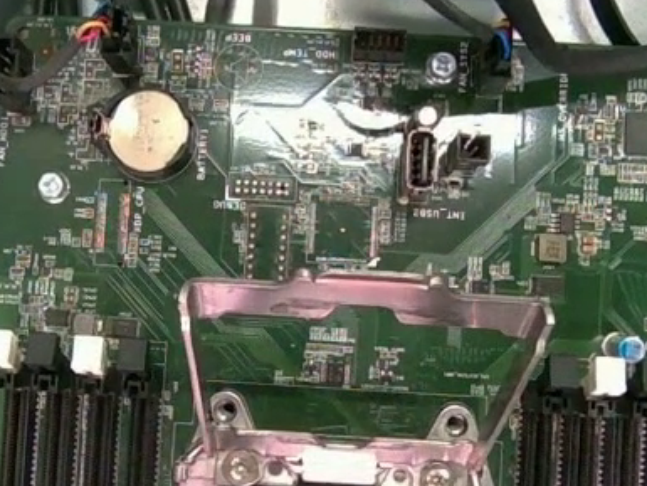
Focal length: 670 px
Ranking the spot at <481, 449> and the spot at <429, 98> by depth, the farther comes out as the spot at <429, 98>.
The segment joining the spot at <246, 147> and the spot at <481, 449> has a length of 91 millimetres.
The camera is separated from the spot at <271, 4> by 189 millimetres.
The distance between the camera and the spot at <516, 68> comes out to 173 millimetres.
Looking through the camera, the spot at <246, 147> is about 168 millimetres away.
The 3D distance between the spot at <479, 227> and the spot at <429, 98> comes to 35 millimetres.
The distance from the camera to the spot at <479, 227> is 167 millimetres.
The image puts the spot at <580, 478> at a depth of 156 millimetres.
